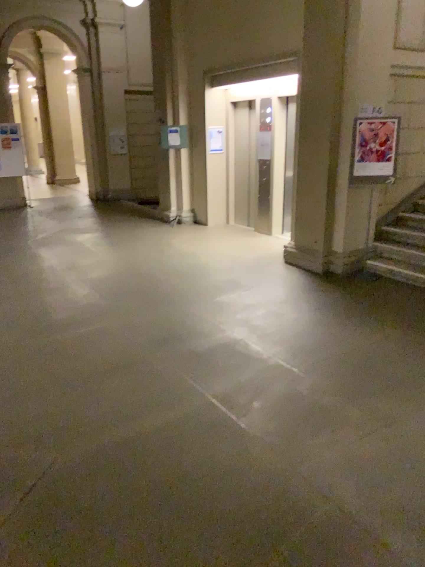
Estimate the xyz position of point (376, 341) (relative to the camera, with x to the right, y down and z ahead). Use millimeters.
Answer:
(1400, 542, 3986)

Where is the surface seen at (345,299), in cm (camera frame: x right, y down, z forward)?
(142, 23, 497)

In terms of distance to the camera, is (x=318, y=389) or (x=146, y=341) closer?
(x=318, y=389)

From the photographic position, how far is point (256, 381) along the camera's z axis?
337 cm

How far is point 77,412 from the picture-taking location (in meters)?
3.03

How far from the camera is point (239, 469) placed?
8.13ft

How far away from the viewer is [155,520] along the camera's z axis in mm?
2170

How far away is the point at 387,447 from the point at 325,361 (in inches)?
41.5

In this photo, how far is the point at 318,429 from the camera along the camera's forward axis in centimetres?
281

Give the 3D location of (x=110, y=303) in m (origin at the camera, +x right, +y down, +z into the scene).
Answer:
(-1.06, 0.27, 4.91)

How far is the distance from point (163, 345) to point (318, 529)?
2.12 meters

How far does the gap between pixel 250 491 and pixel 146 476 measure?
547mm

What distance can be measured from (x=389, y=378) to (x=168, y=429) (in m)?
1.66

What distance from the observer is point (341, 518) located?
2164mm

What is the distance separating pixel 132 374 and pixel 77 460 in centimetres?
98

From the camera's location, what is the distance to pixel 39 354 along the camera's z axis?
3.82 metres

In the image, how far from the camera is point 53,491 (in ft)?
7.70

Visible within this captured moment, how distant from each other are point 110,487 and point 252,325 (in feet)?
7.30

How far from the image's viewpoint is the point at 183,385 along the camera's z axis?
3.33 m
